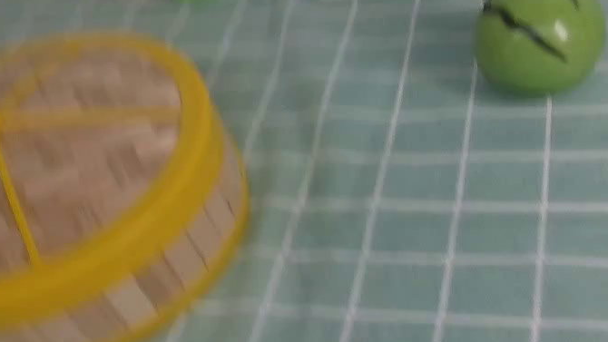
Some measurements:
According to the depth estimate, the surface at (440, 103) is 548 millimeters from the camera.
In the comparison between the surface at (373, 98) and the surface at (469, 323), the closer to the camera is the surface at (469, 323).
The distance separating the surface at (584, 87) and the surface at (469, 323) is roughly 188 millimeters.
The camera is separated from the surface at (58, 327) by 420 millimeters.
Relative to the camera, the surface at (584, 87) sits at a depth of 516 millimeters.
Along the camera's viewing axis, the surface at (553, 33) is 459 millimeters out.
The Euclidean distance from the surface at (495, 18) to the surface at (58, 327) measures 296 millimeters.
